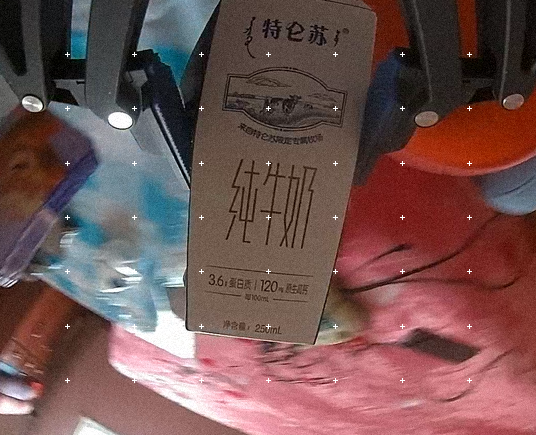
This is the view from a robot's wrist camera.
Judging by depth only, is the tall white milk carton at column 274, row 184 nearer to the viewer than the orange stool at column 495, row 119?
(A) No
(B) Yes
B

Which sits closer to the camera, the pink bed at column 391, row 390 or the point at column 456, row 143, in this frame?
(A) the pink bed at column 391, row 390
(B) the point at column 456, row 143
B

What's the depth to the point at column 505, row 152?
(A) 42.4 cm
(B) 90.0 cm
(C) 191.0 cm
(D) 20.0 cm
D

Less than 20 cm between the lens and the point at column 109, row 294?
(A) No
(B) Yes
A

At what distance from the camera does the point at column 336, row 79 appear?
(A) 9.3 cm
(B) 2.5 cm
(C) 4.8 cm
A

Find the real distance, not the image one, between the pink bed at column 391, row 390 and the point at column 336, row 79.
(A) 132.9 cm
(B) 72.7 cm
B

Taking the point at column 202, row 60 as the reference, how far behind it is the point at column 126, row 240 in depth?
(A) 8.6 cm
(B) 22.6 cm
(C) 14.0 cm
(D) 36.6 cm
B

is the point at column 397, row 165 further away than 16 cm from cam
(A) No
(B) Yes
B

